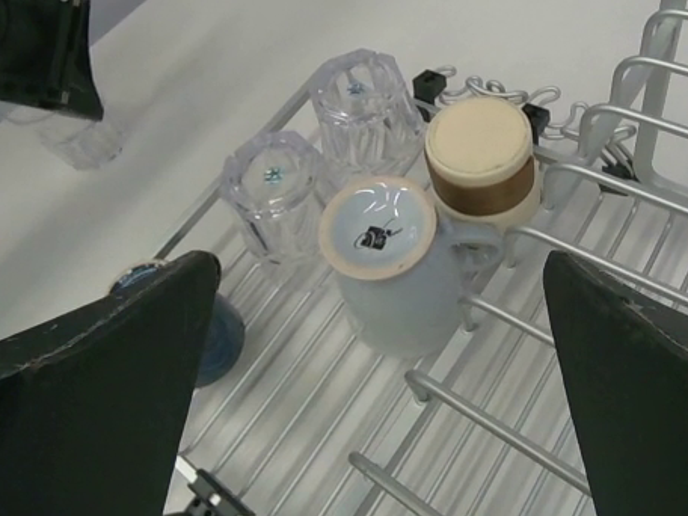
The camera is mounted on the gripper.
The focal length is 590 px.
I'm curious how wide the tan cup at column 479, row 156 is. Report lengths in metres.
0.060m
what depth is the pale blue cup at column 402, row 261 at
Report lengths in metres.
0.307m
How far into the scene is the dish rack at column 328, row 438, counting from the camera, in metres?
0.396m
